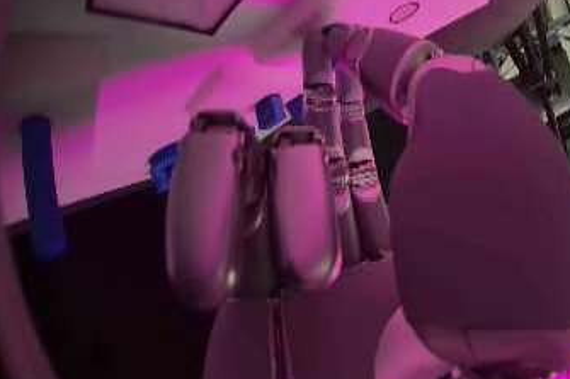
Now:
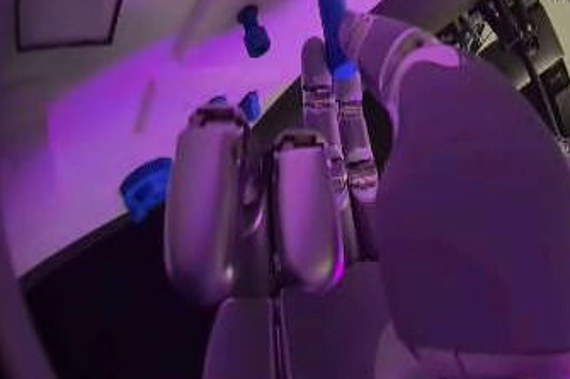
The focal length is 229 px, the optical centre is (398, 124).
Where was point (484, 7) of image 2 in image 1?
[509, 42]
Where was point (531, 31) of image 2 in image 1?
[555, 78]
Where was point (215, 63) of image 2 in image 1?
[284, 63]
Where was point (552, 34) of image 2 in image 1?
out of view
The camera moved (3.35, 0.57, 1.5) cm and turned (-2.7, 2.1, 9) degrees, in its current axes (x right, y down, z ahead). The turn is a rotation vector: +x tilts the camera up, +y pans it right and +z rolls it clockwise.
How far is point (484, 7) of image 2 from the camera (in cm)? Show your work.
In image 1: (509, 42)
Lens distortion: too large to triangulate
Depth by eye ≈ 59.4 cm
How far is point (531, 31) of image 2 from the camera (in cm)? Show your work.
In image 1: (555, 78)
Lens distortion: too large to triangulate
Depth by eye ≈ 54.3 cm
